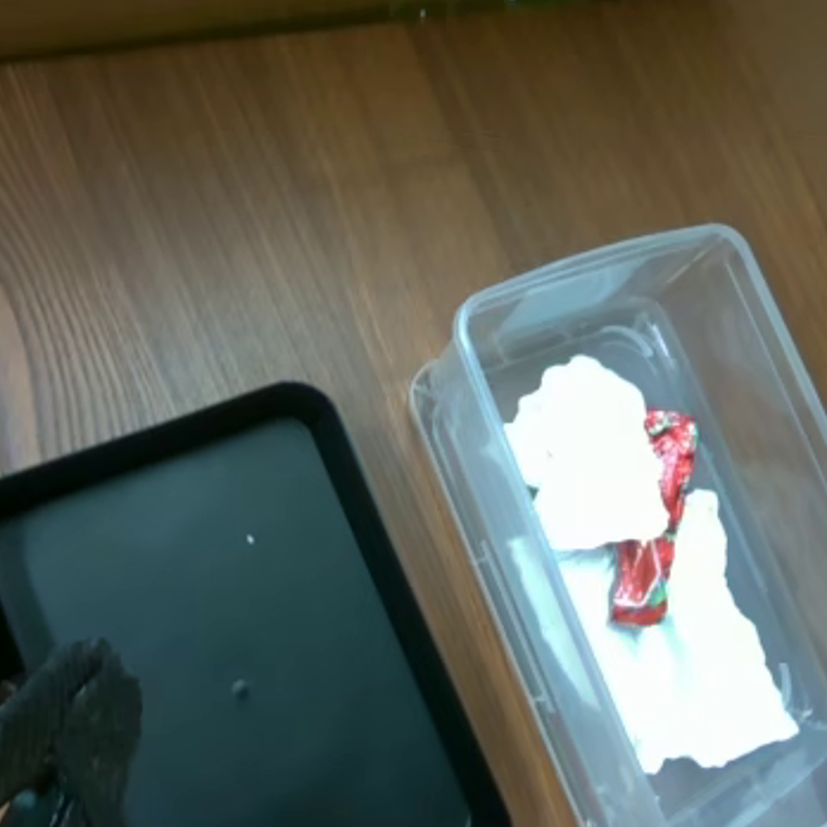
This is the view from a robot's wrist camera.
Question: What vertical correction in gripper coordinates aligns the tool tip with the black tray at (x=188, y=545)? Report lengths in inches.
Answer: 6.5 inches down

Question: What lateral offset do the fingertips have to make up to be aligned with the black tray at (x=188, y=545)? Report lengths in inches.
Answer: 6.4 inches left

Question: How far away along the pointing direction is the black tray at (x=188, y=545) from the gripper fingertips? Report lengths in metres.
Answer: Approx. 0.253 metres

